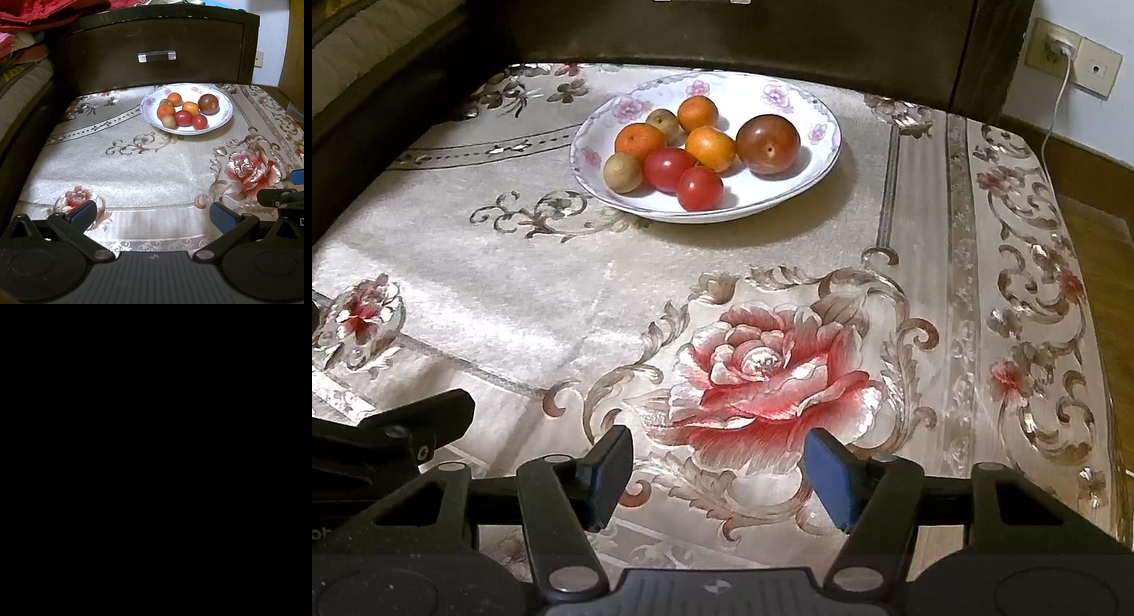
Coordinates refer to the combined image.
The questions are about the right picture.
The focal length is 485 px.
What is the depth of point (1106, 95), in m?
0.554
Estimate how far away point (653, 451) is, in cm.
20.9
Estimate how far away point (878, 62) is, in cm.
35.4
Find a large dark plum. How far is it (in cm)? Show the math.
Location: (768, 136)
Endpoints: (734, 146), (801, 146)
Apparent size = 801 − 734 = 67 px
Actual size ≈ 4.2 cm
Depth = focal length × actual size / apparent size = 485 × 4.2 / 67 = 30.4 cm
